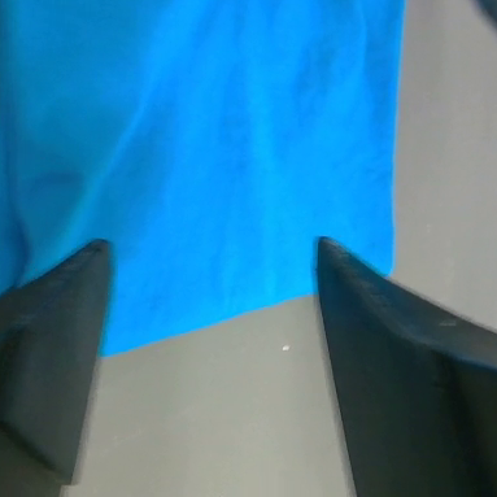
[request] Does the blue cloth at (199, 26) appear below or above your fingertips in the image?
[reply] Above.
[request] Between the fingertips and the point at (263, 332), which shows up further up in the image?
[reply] The fingertips.
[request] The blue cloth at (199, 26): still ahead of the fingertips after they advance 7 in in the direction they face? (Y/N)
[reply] N.
